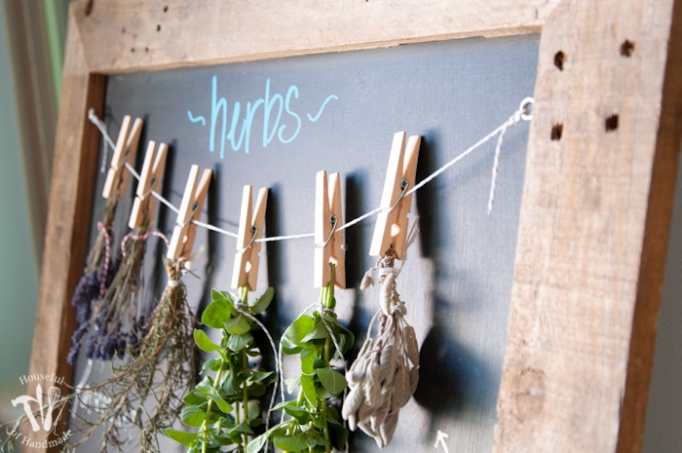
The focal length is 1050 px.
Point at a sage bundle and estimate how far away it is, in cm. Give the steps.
Pixel: (384, 363)
Endpoints: (380, 447), (394, 252)
Size in pixels = √((394 − 380)² + (447 − 252)²) = 196 px
Real size ≈ 11.2 cm
Depth = focal length × real size / size in pixels = 1050 × 11.2 / 196 = 60.0 cm
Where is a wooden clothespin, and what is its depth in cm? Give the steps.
Pixel: (397, 197)
Endpoints: (382, 255), (405, 133)
Size in pixels = √((405 − 382)² + (255 − 133)²) = 124 px
Real size ≈ 7.3 cm
Depth = focal length × real size / size in pixels = 1050 × 7.3 / 124 = 61.8 cm
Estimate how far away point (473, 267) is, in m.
0.603
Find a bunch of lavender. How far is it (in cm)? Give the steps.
Pixel: (94, 279)
Endpoints: (70, 362), (117, 189)
Size in pixels = √((117 − 70)² + (362 − 189)²) = 179 px
Real size ≈ 14.0 cm
Depth = focal length × real size / size in pixels = 1050 × 14.0 / 179 = 82.1 cm
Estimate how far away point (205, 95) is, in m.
0.770
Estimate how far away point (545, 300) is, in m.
0.556
